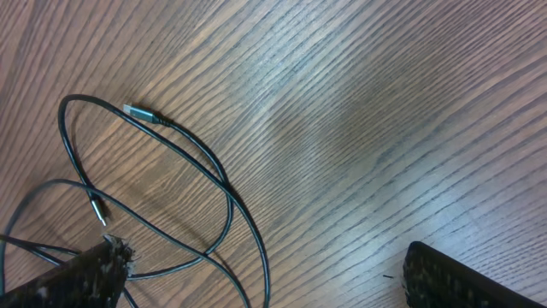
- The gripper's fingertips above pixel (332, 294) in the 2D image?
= yes
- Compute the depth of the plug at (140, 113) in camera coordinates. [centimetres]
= 24.0
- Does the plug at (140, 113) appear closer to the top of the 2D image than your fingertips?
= yes
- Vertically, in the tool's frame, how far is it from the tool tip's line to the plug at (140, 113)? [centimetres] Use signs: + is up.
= +0.2
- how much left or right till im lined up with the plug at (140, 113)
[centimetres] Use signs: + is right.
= -11.5
